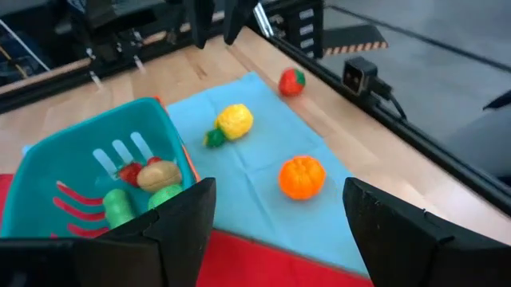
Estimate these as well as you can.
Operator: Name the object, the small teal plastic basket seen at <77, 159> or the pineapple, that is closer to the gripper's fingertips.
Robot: pineapple
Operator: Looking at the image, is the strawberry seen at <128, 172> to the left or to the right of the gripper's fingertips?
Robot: left
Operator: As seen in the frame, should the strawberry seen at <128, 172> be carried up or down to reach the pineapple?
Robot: up
